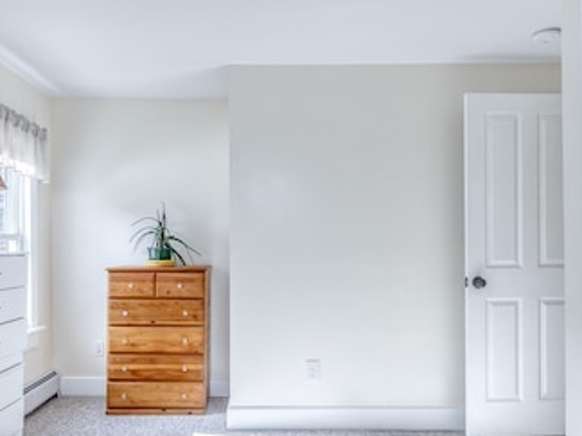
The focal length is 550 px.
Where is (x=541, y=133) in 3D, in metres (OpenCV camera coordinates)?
(1.49, -0.49, 3.30)

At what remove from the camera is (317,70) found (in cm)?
360

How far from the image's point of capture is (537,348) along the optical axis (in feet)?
10.6

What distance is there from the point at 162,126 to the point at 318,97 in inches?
55.4

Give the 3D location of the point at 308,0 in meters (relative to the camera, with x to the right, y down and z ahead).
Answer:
(0.08, -1.02, 2.73)

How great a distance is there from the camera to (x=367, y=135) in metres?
3.57

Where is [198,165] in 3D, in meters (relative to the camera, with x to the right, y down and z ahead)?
(-0.72, -0.39, 4.36)

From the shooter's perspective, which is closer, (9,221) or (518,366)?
(518,366)

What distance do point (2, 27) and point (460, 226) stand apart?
286 centimetres

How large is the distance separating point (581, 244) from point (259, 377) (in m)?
2.18

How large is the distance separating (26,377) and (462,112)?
11.3 ft

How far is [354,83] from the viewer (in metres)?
3.60

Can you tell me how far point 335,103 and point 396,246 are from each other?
39.2 inches

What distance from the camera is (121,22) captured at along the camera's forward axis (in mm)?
2957

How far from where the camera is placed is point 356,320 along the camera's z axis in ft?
11.5

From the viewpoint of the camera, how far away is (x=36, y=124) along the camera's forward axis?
399 centimetres

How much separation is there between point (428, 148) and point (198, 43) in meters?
1.54

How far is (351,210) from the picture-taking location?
11.6 feet

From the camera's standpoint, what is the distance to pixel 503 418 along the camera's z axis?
320 centimetres
